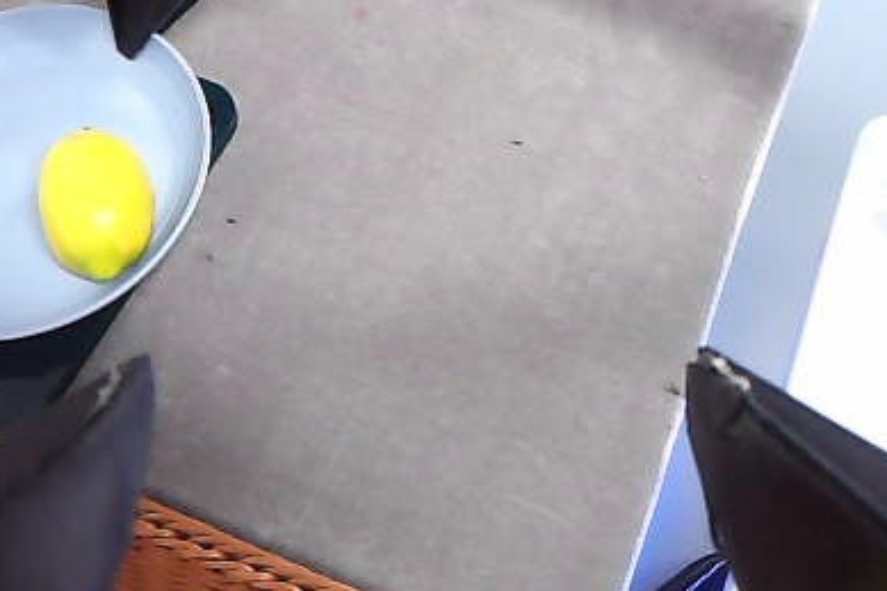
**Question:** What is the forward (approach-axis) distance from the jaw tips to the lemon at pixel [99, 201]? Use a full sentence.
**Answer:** The forward distance from the fingertips along the gripper's axis to the lemon at pixel [99, 201] is 35.7 cm.

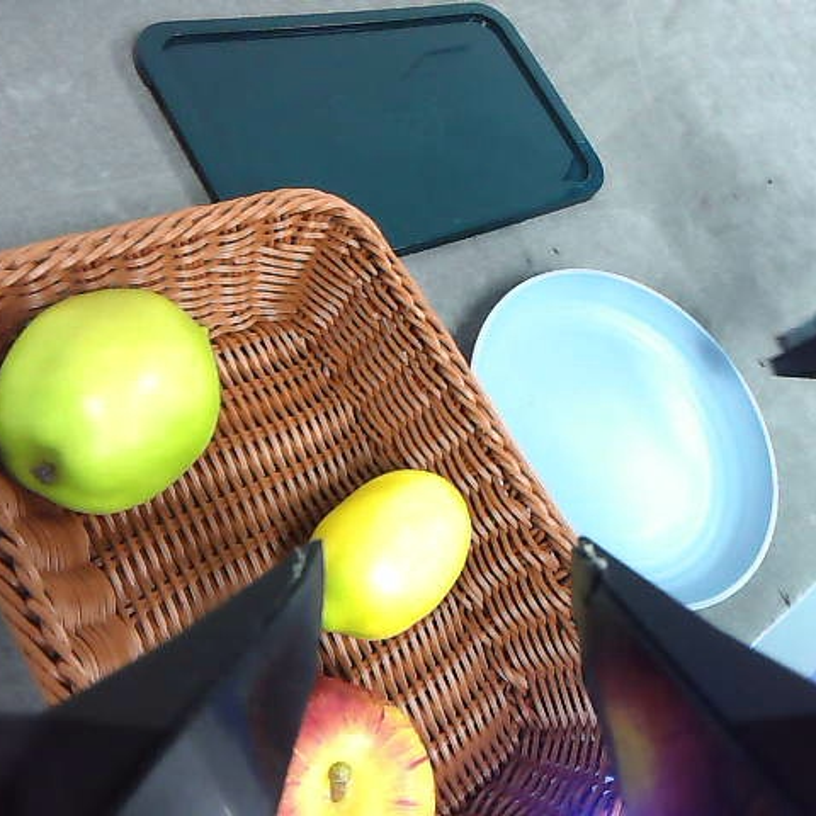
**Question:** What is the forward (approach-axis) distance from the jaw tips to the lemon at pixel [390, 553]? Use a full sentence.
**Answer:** The forward distance from the fingertips along the gripper's axis to the lemon at pixel [390, 553] is 13.2 cm.

